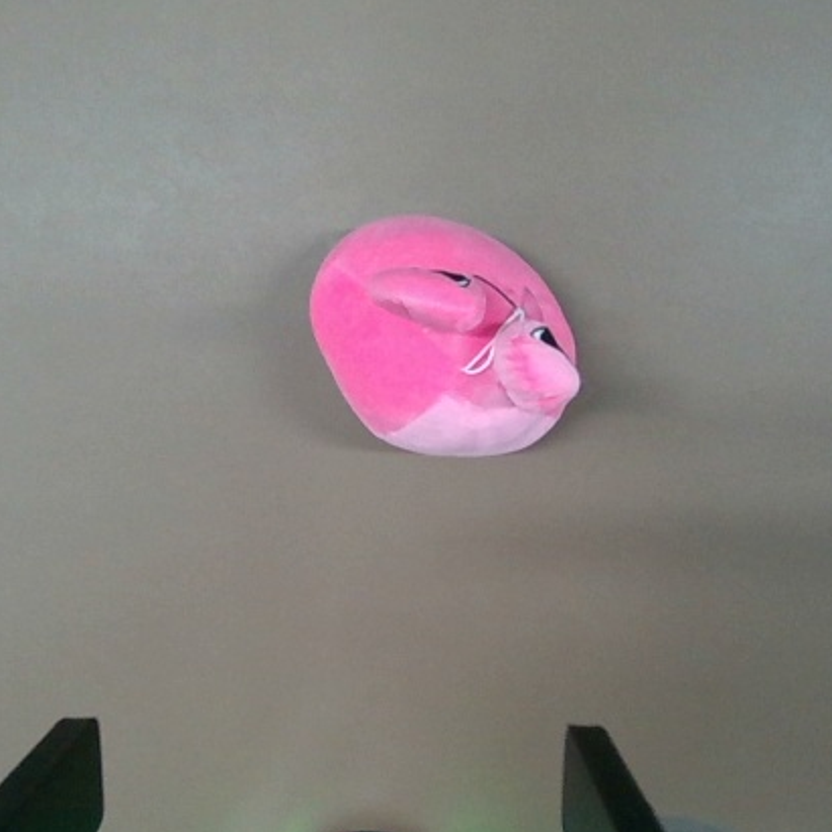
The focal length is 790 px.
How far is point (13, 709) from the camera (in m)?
0.682
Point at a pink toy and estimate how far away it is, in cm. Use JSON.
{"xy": [446, 343], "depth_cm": 43.8}
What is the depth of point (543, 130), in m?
0.530
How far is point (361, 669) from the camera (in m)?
0.645
